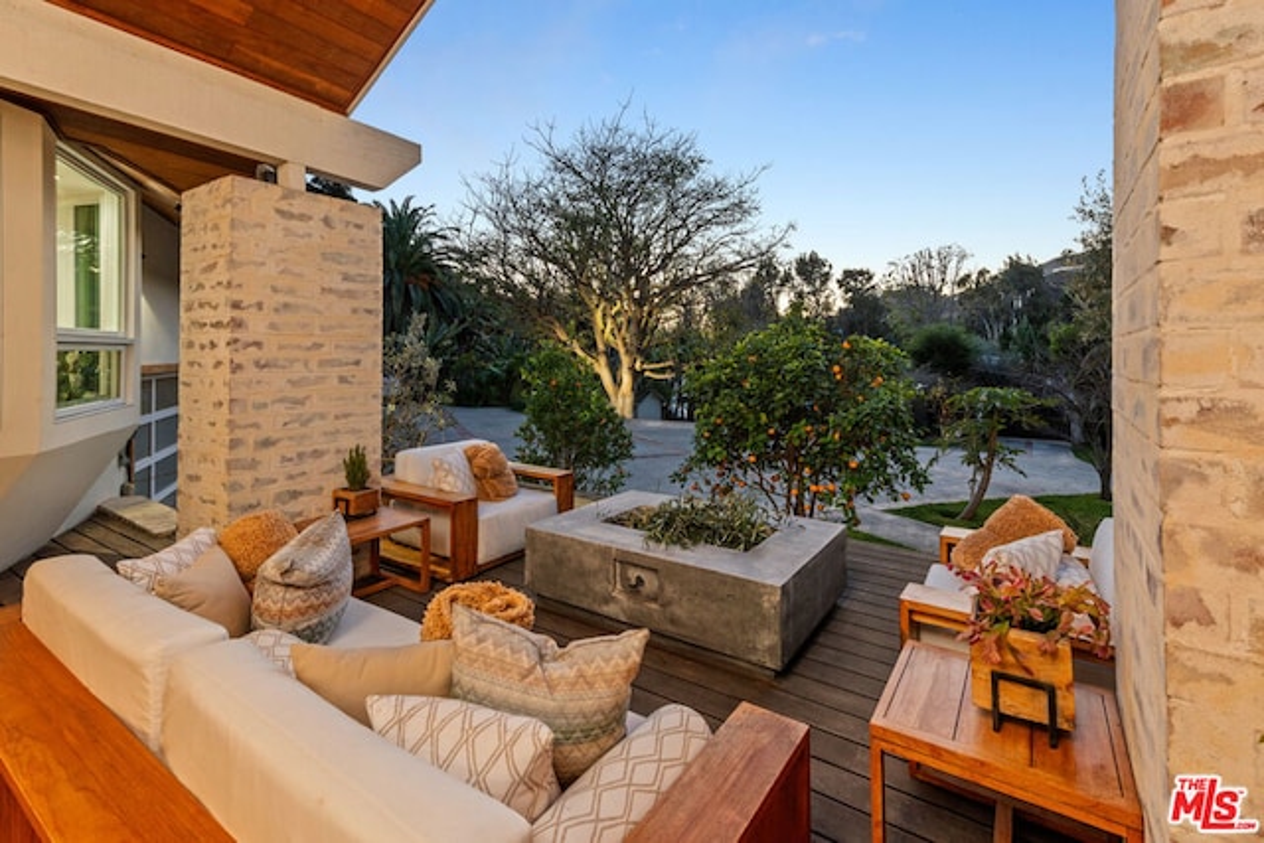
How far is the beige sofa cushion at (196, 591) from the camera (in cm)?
192.2
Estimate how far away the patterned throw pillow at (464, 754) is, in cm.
116.2
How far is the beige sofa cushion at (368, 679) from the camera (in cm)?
137.8
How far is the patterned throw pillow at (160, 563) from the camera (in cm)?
195.3
